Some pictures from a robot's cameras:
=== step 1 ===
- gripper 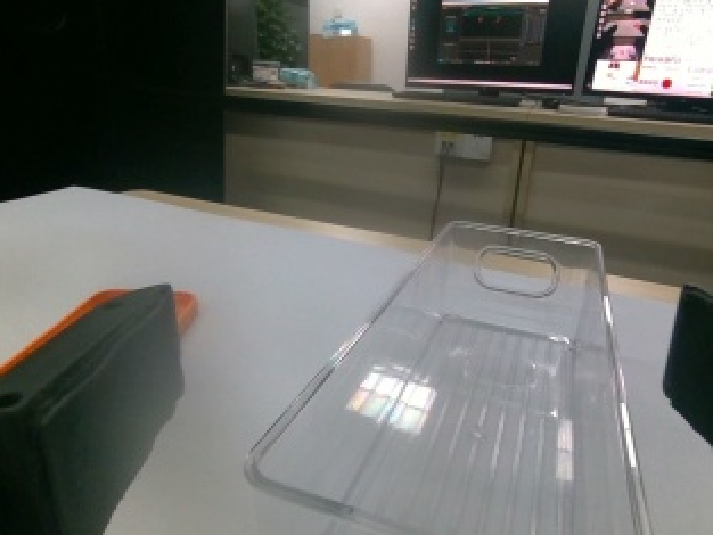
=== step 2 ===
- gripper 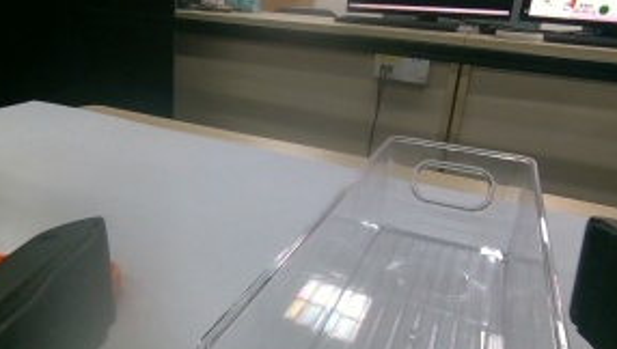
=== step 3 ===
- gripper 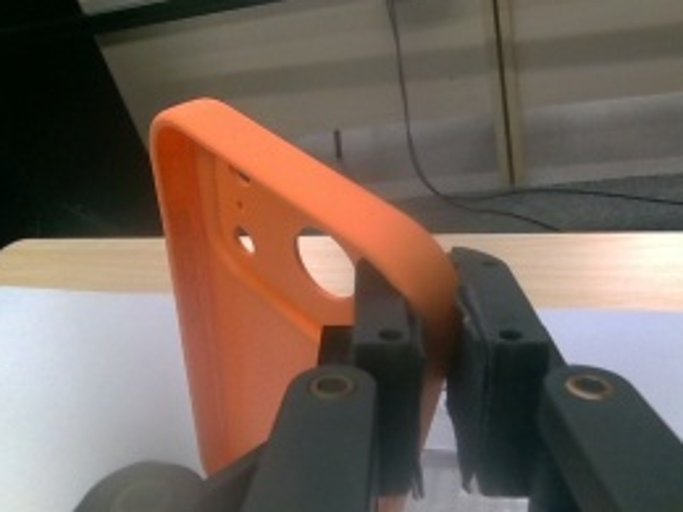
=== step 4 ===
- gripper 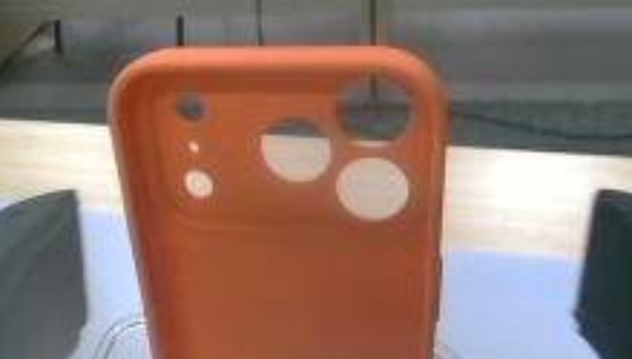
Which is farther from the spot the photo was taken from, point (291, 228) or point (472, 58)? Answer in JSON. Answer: {"result": "point (472, 58)"}
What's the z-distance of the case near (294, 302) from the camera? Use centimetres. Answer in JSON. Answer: {"result_cm": 16.2}
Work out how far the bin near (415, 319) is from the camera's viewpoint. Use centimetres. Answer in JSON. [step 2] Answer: {"result_cm": 26.2}
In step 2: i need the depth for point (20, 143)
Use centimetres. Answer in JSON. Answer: {"result_cm": 49.2}
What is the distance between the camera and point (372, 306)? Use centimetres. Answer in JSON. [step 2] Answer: {"result_cm": 27.0}
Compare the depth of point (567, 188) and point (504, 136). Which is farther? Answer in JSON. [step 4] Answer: {"result": "point (504, 136)"}
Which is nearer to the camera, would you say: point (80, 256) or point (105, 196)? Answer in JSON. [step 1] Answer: {"result": "point (80, 256)"}
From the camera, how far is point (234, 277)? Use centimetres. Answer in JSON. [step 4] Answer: {"result_cm": 16.2}
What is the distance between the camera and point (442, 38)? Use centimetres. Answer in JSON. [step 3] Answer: {"result_cm": 134.4}
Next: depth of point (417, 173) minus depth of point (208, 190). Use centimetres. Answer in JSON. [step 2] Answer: {"result_cm": -6.5}
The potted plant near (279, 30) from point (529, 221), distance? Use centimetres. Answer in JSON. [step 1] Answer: {"result_cm": 192.8}
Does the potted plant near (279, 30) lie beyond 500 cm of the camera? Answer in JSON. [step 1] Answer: {"result": false}
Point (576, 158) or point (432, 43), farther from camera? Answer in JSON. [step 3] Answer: {"result": "point (576, 158)"}
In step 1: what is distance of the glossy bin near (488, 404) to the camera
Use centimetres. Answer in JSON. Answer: {"result_cm": 27.3}
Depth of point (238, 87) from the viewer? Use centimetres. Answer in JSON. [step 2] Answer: {"result_cm": 170.9}
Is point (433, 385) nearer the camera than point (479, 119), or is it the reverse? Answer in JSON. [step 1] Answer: {"result": "point (433, 385)"}
